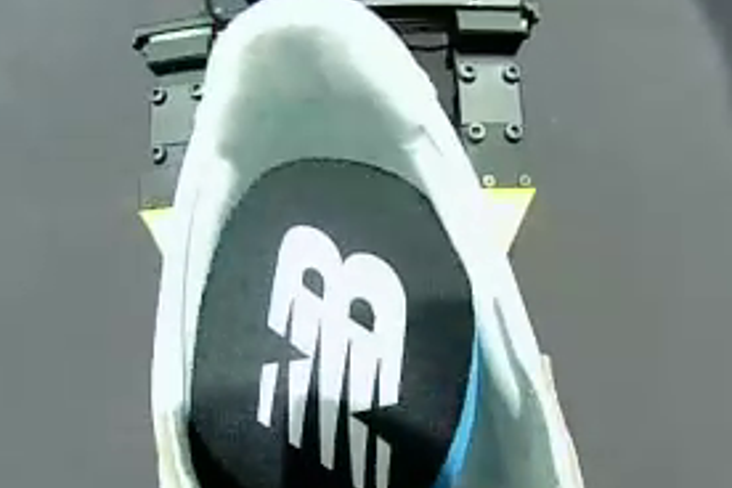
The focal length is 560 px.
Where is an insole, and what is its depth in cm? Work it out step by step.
Position in the image: (335, 316)
Opposite edges: (194, 364), (473, 364)
Size in the image = 473 - 194 = 279 px
True size ~ 6.0 cm
Distance from the camera = focal length * true size / size in the image = 560 * 6.0 / 279 = 12.0 cm
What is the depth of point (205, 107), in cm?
11.2
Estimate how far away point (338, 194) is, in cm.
12.3
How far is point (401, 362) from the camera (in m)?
0.115
